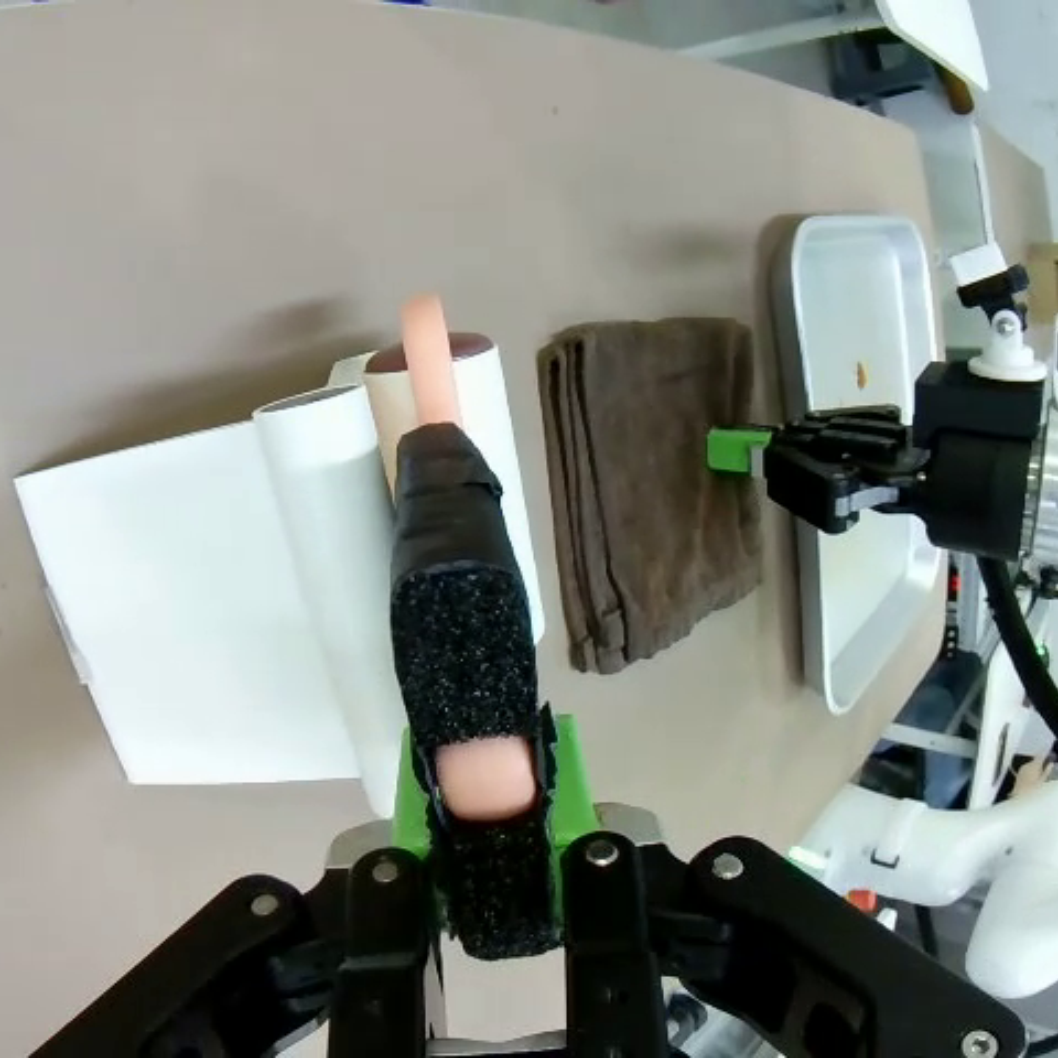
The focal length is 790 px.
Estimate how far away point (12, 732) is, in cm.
20.9
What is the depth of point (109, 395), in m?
0.22
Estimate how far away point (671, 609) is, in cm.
40.4
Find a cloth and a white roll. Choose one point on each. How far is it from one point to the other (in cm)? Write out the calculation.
Cloth: pixel (657, 530), depth ≈ 39.2 cm
White roll: pixel (314, 435), depth ≈ 16.7 cm
Difference across the image ≈ 12.8 cm
Depth difference = 39.2 - 16.7 = 22.5 cm
Total distance = √(difference across the image² + depth difference²) = √(12.8² + 22.5²) = 25.9 cm
